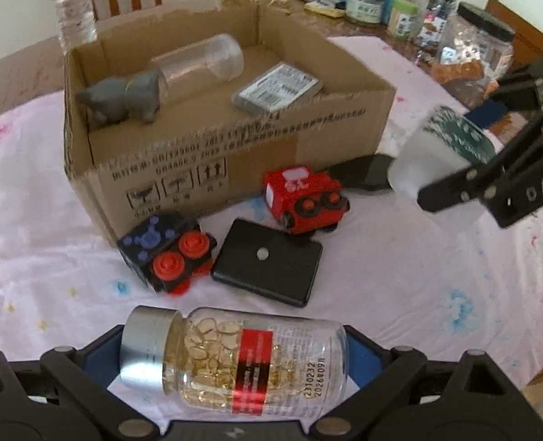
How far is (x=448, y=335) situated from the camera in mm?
209

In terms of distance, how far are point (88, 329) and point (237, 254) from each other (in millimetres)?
113

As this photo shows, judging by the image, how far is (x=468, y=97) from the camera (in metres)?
0.402

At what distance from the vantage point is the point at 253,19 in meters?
0.383

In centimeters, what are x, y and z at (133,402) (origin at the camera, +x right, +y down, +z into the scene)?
(-8.0, 10.7, 16.5)

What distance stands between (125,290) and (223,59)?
24.3 cm

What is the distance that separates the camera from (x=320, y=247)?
0.235 m

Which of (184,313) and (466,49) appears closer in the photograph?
(184,313)

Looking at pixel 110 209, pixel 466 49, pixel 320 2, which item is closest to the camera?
pixel 110 209

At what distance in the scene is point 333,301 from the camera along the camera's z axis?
0.720 ft

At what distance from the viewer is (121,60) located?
33.9 cm

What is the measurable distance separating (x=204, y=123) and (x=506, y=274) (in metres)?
0.308

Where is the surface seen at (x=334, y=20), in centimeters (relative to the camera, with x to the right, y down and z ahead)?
(12.8, -38.3, 55.4)

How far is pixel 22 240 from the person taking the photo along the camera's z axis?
216 millimetres

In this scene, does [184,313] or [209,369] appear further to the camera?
[184,313]

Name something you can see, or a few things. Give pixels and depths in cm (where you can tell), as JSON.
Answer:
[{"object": "black flat case", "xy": [268, 262], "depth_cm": 22.3}, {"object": "flat grey packet", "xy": [277, 87], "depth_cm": 31.4}, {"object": "capsule bottle", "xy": [234, 362], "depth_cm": 11.4}, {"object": "clear empty jar", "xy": [200, 62]}, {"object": "grey toy animal", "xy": [124, 98], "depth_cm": 26.7}]

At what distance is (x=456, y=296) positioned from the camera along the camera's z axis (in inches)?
9.02

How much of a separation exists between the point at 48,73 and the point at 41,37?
33.34 inches
